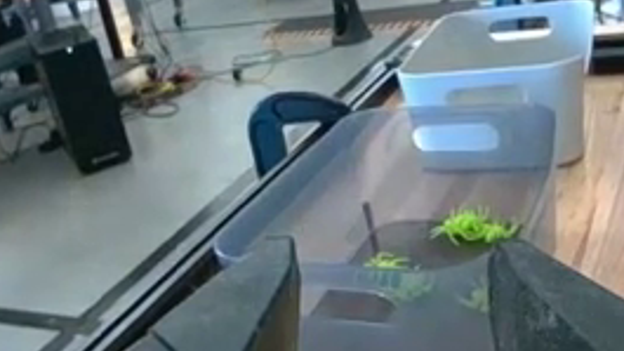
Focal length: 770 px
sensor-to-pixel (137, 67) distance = 4.56 metres
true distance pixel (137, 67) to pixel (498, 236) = 4.30 metres
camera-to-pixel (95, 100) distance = 3.45 metres
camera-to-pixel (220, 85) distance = 4.35 metres
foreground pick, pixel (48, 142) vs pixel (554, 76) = pixel (554, 76)
